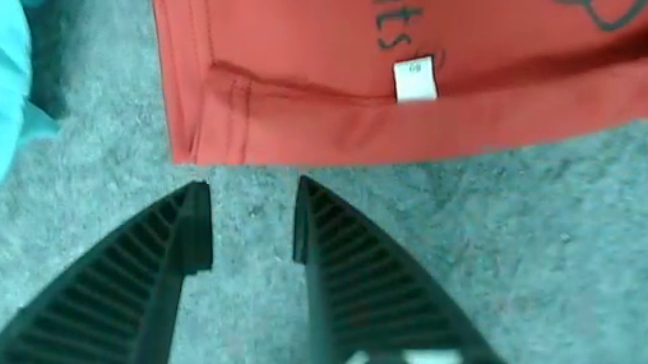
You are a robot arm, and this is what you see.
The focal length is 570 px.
the small white tag z distance from camera: 0.23 m.
